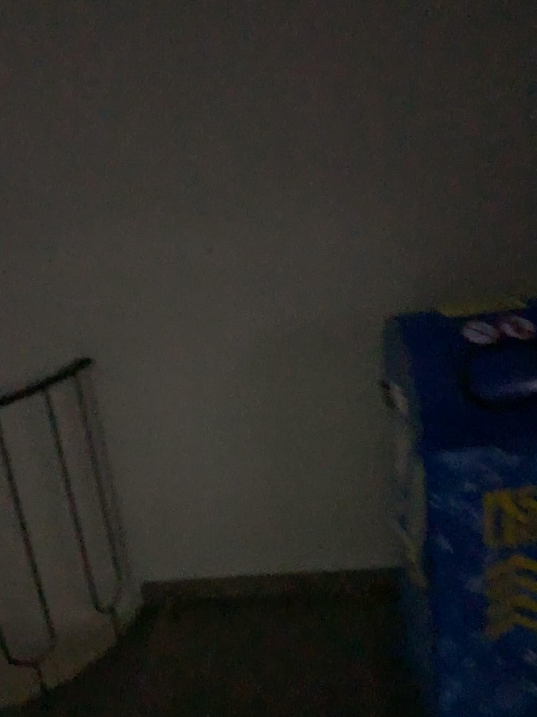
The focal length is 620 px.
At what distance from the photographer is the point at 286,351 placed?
191cm

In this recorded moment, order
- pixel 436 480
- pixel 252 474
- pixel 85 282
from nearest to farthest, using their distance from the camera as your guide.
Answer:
pixel 436 480
pixel 85 282
pixel 252 474

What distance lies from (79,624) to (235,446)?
949mm

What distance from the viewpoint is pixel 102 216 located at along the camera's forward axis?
71.7 inches

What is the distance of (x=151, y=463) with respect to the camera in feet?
6.78

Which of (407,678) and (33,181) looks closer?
(407,678)

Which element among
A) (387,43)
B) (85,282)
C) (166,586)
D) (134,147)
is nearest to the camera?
(387,43)

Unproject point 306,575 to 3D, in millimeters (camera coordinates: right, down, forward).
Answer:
(133, 747, 2136)

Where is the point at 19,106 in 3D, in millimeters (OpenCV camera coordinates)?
(-708, -716, 1746)

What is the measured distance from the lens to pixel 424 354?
4.05 feet

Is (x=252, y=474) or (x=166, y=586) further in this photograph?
(x=166, y=586)

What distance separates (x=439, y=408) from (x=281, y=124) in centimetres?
94

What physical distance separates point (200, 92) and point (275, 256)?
496 millimetres

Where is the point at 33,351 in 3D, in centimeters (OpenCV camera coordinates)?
(-75, -2, 198)

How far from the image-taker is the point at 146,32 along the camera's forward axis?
167 cm

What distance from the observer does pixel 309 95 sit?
1.68m

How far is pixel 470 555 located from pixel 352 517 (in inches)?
32.2

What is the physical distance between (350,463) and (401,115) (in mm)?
1058

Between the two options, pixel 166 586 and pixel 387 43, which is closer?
pixel 387 43

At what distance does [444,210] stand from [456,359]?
0.69m

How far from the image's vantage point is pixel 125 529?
7.09 feet

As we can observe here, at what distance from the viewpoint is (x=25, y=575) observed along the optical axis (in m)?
2.26

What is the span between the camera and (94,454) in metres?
2.07
